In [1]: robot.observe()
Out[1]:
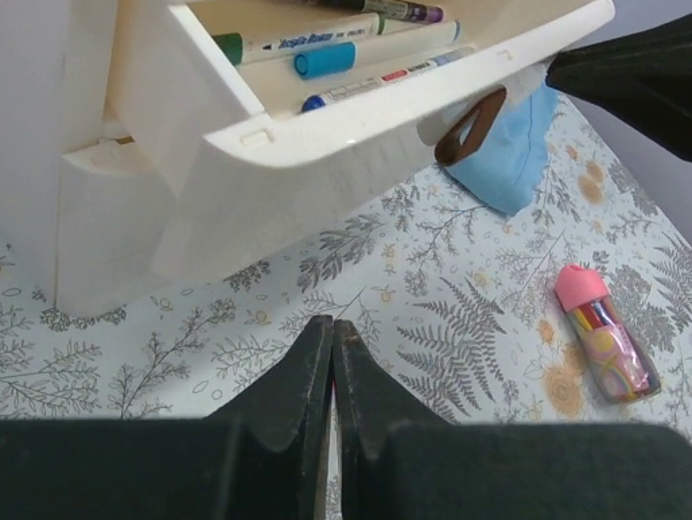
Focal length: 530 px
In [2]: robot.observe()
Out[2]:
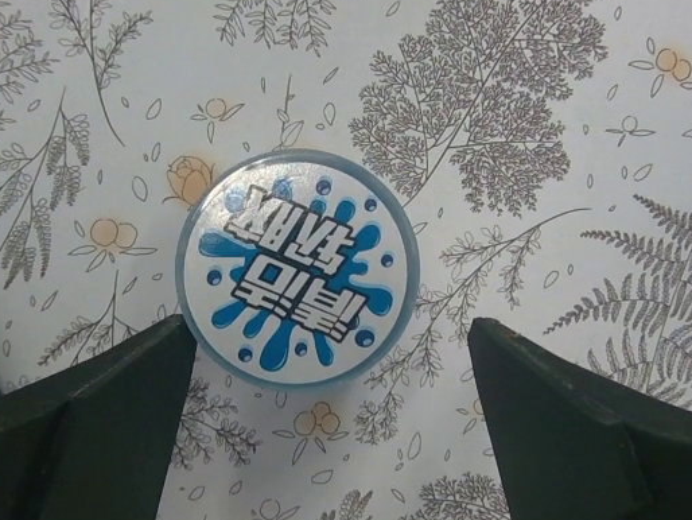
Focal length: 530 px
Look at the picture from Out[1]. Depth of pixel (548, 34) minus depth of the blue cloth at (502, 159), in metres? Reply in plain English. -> That's about -0.279 m.
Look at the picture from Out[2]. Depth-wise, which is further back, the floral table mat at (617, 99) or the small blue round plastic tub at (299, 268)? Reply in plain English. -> The floral table mat.
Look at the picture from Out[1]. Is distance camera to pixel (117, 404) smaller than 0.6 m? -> Yes
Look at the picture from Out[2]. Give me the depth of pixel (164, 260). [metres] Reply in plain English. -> It's about 0.202 m away.
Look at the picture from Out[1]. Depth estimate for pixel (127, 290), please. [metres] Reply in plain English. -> Around 0.300 m.
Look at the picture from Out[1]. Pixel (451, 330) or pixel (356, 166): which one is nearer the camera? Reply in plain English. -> Pixel (356, 166), I think.
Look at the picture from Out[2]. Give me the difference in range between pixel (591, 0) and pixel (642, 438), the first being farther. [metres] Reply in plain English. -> Looks like 0.150 m.
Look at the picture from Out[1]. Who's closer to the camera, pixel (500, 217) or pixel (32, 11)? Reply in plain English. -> The nearer one is pixel (32, 11).
